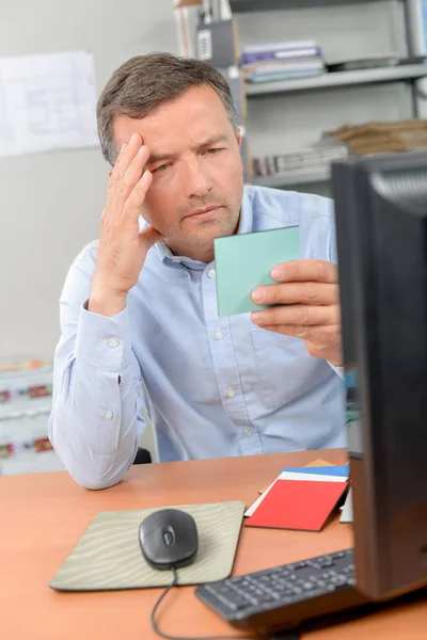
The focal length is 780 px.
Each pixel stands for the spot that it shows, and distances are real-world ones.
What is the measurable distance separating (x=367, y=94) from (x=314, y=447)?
208 cm

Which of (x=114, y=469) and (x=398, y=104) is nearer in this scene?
(x=114, y=469)

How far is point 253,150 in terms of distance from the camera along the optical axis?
123 inches

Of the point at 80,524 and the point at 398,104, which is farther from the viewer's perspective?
the point at 398,104

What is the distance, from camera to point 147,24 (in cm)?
310

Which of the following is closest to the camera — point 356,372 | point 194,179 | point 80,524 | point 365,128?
point 356,372

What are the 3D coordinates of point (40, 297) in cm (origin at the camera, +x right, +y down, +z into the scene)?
(-72, -9, 323)

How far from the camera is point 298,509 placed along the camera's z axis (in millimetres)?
1027

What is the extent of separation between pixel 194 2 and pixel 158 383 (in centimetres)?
197

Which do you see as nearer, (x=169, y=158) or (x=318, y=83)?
(x=169, y=158)

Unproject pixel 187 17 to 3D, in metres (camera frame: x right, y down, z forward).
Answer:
(-0.10, -1.20, 3.10)

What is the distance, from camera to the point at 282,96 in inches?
121

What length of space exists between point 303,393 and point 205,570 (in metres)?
0.61

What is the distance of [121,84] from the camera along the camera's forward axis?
141 centimetres

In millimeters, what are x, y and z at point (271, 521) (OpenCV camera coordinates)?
(75, 261, 1013)

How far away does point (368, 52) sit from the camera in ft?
10.2

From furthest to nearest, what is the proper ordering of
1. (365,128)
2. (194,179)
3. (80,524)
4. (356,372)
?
(365,128), (194,179), (80,524), (356,372)

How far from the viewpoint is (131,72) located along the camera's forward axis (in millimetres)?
1407

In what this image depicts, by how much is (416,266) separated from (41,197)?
9.12 ft

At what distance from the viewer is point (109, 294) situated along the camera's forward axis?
1273 millimetres

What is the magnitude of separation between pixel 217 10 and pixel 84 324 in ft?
6.51

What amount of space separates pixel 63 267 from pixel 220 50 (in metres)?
1.10

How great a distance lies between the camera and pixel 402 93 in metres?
3.15
